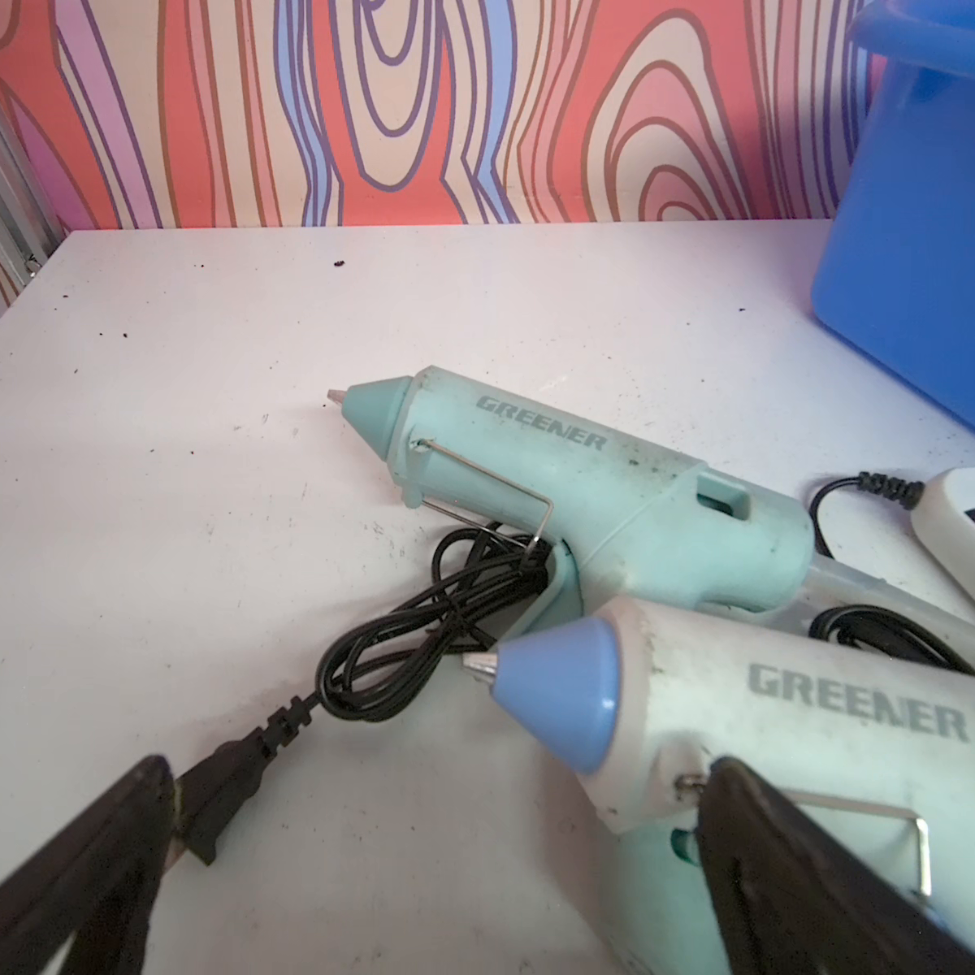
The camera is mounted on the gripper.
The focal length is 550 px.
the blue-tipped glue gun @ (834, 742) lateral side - Right.
